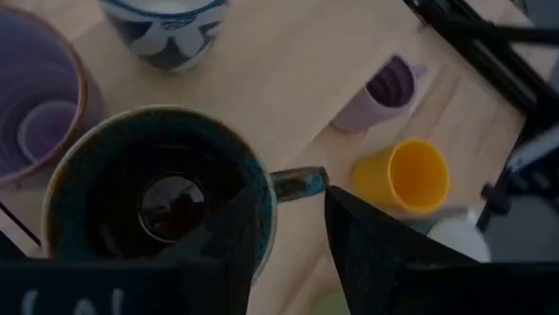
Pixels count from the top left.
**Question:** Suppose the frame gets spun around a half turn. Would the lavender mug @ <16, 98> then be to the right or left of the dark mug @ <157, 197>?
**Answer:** right

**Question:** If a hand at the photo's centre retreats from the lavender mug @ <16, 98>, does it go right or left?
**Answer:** right

